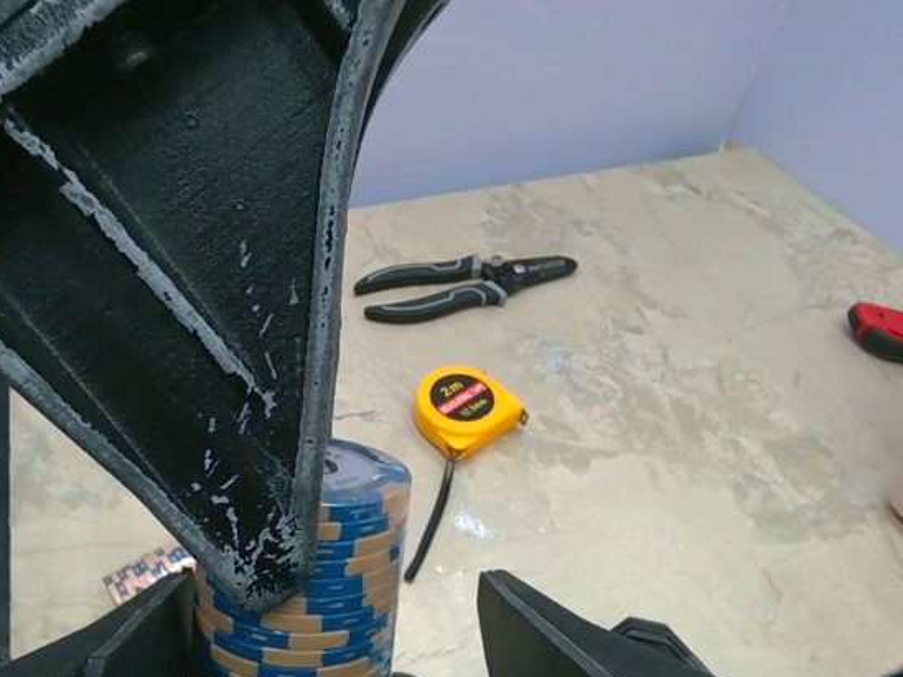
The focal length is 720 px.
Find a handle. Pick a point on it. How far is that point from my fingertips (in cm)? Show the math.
Where the fingertips would meet: at (337, 580), depth ≈ 14.6 cm
Handle: at (425, 308), depth ≈ 51.5 cm
Forward = object depth - fingertip depth = 51.5 - 14.6 = 36.9 cm
Right of the fingertips ≈ 5.8 cm
Down from the fingertips ≈ -10.5 cm
Straight-line distance = √(forward² + right² + down²) = √(36.9² + 5.8² + (-10.5)²) = 38.8 cm
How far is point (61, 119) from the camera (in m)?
0.09
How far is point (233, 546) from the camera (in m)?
0.11
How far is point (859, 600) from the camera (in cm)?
37.6
